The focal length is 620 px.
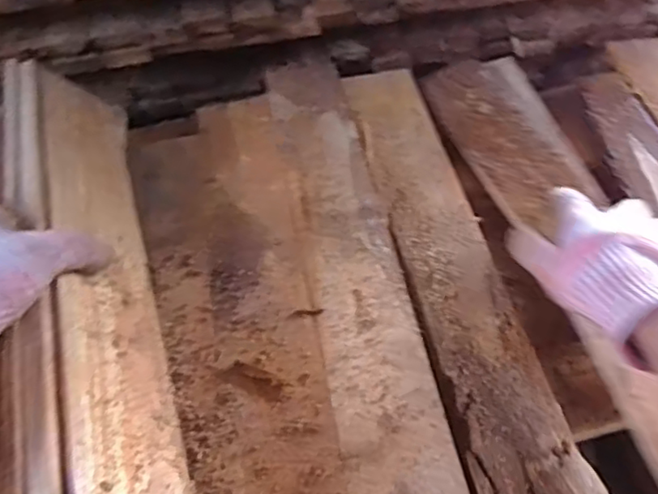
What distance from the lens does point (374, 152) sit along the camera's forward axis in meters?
0.577

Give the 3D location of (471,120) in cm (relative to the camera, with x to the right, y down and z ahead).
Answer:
(13.8, -11.9, 58.3)

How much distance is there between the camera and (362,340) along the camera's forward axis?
442 mm

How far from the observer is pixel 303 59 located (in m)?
0.686

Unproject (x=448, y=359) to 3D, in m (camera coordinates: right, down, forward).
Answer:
(0.085, 0.080, 0.420)

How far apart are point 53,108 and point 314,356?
0.312m

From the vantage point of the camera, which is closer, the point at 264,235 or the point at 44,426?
the point at 44,426

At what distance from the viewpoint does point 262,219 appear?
54.1 centimetres

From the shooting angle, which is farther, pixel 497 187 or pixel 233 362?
pixel 497 187

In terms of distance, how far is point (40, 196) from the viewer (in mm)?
495

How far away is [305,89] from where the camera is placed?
2.147ft

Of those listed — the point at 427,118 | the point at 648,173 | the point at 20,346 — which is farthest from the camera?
the point at 427,118

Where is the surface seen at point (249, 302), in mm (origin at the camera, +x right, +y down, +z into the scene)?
(-55, 43, 485)

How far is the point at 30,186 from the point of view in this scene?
501 mm

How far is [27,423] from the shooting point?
366 mm

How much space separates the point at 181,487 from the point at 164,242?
8.57 inches

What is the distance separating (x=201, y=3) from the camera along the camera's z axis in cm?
66.7

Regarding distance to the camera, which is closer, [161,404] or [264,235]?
[161,404]

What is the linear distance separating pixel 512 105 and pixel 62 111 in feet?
1.291

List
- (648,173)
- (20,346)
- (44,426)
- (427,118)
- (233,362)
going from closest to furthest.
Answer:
(44,426)
(20,346)
(233,362)
(648,173)
(427,118)

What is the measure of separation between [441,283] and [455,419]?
113 mm

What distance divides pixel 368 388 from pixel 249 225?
0.188m

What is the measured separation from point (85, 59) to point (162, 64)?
68mm
